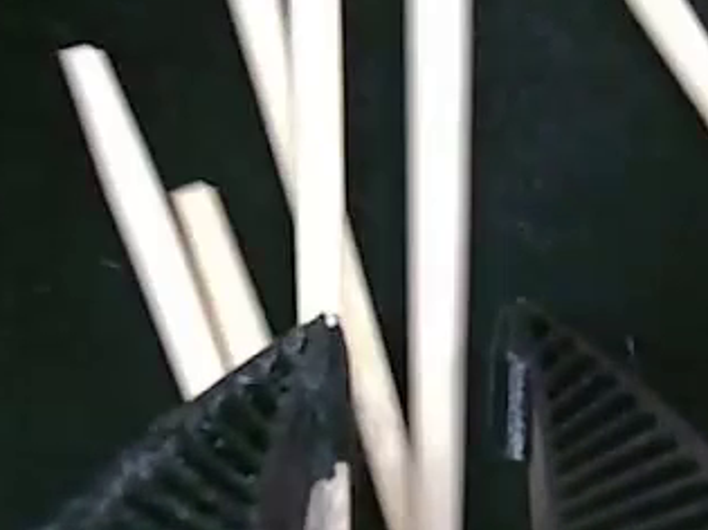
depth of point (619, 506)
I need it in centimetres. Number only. 9.7
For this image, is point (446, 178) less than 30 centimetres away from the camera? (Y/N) Y
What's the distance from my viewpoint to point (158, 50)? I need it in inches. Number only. 5.1
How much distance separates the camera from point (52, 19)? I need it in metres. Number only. 0.128
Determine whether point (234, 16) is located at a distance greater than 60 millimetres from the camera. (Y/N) Y
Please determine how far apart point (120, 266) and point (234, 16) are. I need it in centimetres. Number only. 3.6
